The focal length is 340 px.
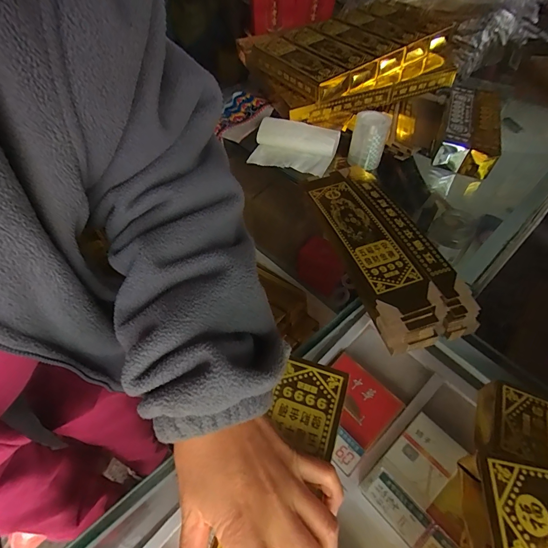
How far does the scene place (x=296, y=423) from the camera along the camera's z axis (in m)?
0.271

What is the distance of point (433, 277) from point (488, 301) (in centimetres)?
110.1

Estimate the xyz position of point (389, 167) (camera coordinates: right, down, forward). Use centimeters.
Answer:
(25.3, -23.4, 73.8)

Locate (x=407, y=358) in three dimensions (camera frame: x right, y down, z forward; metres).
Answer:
(0.147, 0.093, 0.372)

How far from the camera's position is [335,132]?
536 millimetres

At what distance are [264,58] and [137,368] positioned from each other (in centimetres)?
57.9

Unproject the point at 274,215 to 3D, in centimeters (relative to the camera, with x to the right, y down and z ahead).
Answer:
(0.1, -10.7, 62.0)

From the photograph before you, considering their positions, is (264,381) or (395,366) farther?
(395,366)

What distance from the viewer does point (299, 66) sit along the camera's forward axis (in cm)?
55.3

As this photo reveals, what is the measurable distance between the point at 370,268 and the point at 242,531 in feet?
0.848

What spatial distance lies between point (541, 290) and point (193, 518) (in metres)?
1.640

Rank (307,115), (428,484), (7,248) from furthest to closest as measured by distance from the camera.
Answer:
(307,115) > (428,484) > (7,248)

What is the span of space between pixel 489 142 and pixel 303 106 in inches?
11.08

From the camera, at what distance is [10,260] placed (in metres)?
0.189

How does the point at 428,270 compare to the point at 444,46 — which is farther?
the point at 444,46

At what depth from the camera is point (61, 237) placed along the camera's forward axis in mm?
222

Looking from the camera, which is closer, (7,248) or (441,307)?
(7,248)

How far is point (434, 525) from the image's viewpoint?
29.0 centimetres

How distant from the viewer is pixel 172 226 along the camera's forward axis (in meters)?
0.250

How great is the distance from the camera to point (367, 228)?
1.311 ft

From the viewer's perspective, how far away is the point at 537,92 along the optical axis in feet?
2.644

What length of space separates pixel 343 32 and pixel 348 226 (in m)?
0.441

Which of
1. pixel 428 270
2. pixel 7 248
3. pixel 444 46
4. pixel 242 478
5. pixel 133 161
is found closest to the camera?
pixel 7 248
